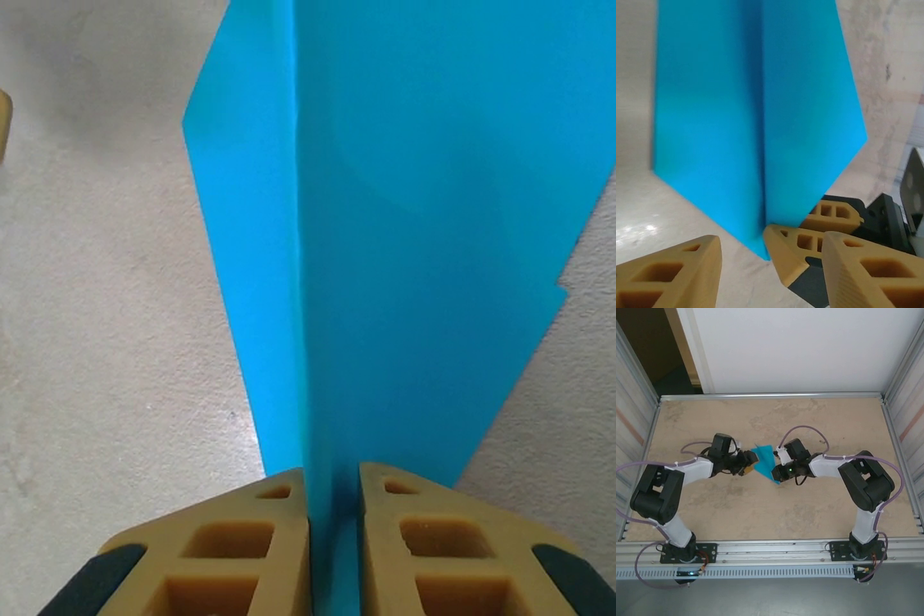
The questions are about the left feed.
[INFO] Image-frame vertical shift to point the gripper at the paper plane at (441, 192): up
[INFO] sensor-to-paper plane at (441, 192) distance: 0.095 m
